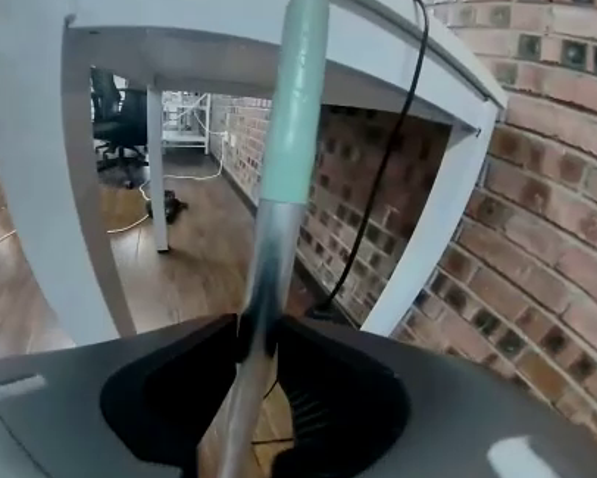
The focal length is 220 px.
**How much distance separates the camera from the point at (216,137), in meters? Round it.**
Approximately 2.03 m

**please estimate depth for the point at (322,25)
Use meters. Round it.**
Approximately 0.07 m

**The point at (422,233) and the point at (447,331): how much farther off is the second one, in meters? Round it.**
Approximately 0.06 m

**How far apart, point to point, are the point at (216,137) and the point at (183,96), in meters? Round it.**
Approximately 0.87 m

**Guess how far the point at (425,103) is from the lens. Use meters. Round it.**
Approximately 0.20 m

